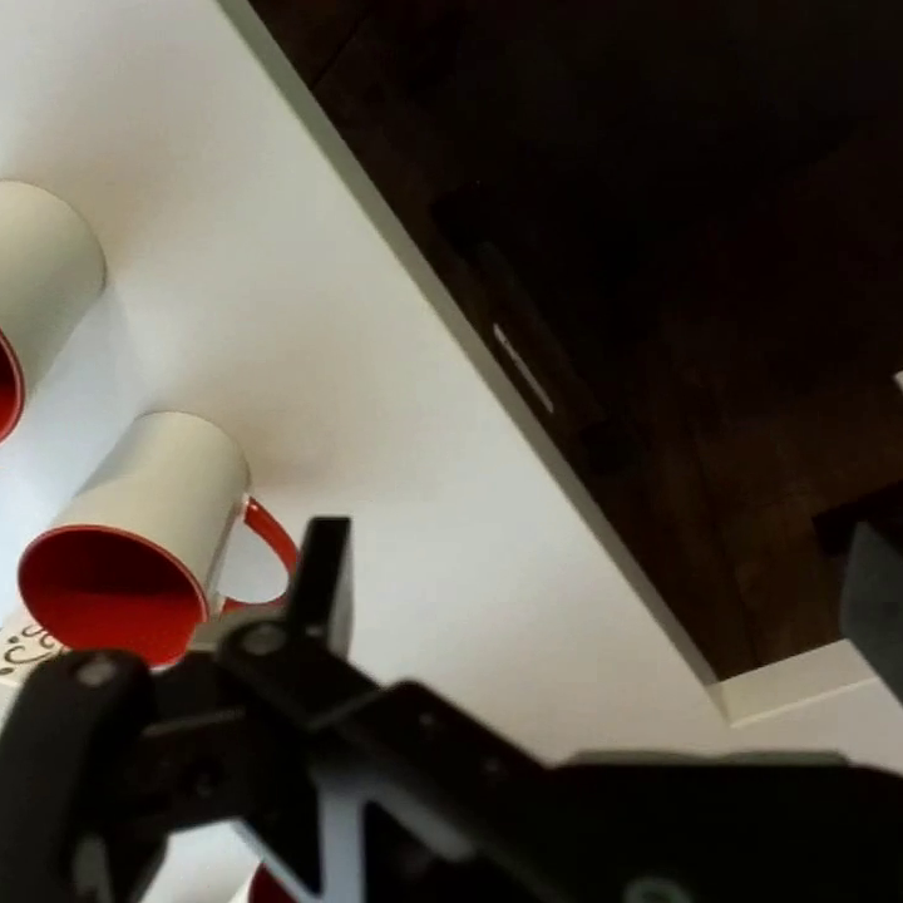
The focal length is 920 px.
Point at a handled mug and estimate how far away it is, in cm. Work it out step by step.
Location: (191, 483)
Edge pixels: (45, 627), (248, 469)
Span in pixels = sqrt((248 - 45)^2 + (627 - 469)^2) = 257 px
Physical span ≈ 13.0 cm
Depth = focal length * physical span / span in pixels = 920 * 13.0 / 257 = 46.5 cm
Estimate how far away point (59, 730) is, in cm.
9.8
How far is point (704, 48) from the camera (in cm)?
117.7
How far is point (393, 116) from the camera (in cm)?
58.0
